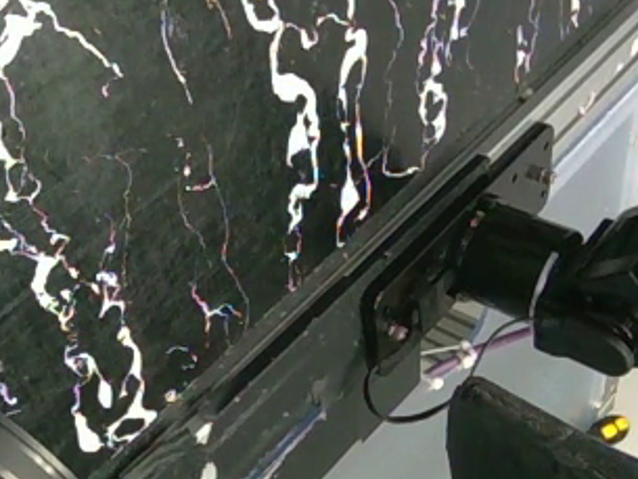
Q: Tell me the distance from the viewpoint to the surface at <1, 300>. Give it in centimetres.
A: The camera is 30.0 cm from the surface at <1, 300>.
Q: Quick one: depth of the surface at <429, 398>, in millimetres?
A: I'd estimate 640 mm.
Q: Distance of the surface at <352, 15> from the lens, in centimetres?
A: 41.0 cm or so.
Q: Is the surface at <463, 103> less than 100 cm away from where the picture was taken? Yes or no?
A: yes
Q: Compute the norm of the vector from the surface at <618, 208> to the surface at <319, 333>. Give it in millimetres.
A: It's about 431 mm.
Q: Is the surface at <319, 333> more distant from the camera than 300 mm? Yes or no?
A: yes
